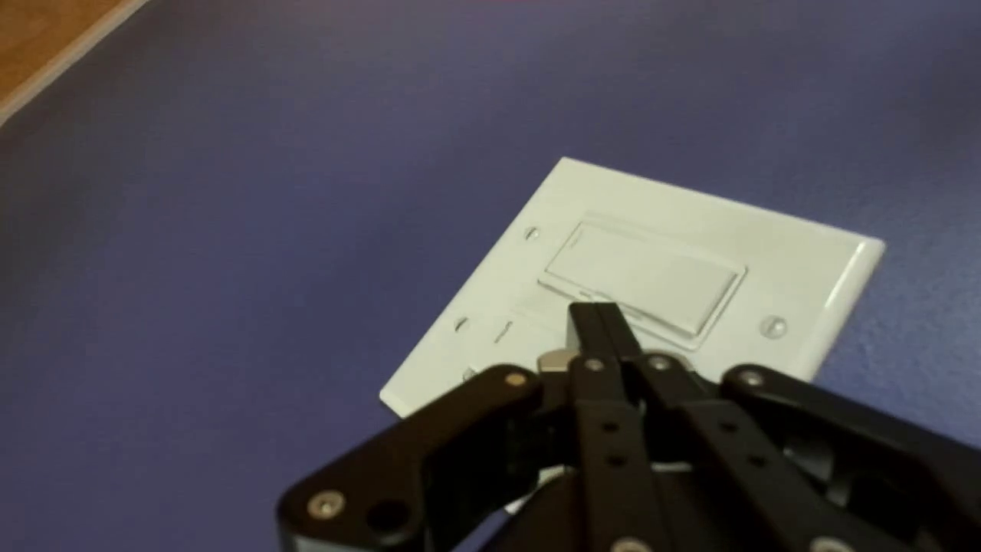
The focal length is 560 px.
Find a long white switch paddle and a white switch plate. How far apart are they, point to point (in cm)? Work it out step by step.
Long white switch paddle: pixel (644, 277), depth ≈ 19.4 cm
White switch plate: pixel (797, 253), depth ≈ 17.4 cm
Offset in the image plane ≈ 4.3 cm
Depth offset = 19.4 − 17.4 = 2.0 cm
Distance = √(offset in the image plane² + depth offset²) = √(4.3² + 2.0²) = 4.7 cm
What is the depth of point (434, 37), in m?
0.370
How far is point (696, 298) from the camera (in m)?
0.181
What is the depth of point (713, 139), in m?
0.216
